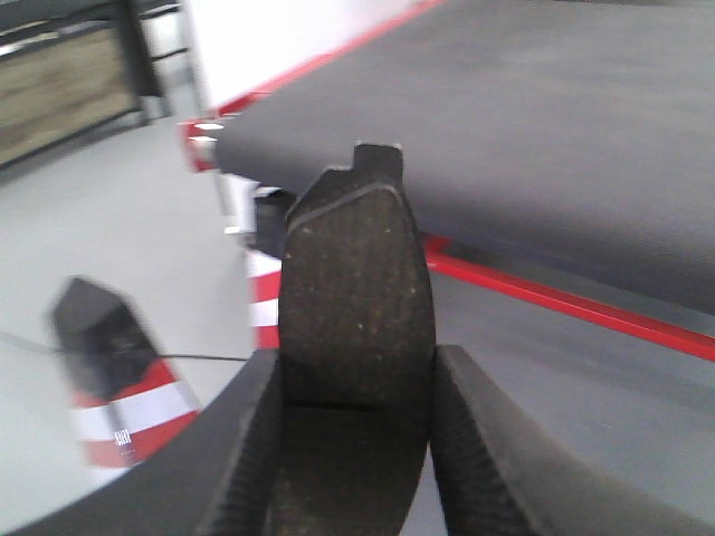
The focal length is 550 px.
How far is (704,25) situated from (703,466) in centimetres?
93.1

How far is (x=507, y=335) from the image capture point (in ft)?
5.186

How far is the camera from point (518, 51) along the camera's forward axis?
1.082 metres

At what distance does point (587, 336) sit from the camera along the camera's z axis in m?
1.546

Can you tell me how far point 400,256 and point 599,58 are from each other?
1052mm

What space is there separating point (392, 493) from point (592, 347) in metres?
1.546

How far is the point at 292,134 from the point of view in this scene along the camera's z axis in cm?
88.5

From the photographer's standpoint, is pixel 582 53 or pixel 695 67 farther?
pixel 582 53

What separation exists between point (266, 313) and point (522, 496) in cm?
113.8

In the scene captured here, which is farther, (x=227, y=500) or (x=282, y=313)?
(x=282, y=313)

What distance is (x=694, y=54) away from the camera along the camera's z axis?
0.982m

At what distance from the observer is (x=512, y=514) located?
0.215ft

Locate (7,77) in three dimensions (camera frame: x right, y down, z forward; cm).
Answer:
(-153.6, -76.3, 244.2)

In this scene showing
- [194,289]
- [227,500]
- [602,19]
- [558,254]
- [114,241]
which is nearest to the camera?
[227,500]

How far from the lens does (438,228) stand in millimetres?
746

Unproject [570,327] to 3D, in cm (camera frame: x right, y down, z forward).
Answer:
(60.9, 22.1, 157.9)

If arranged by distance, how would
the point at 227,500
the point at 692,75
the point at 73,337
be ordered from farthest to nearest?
1. the point at 692,75
2. the point at 73,337
3. the point at 227,500

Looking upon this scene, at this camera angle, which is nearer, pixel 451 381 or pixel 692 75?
pixel 451 381

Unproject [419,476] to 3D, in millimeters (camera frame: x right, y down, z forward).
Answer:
(14, 49, 119)

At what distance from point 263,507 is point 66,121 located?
3.072m

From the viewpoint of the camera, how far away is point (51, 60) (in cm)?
257.6

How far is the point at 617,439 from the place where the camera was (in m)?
1.289

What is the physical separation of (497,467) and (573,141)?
779 millimetres
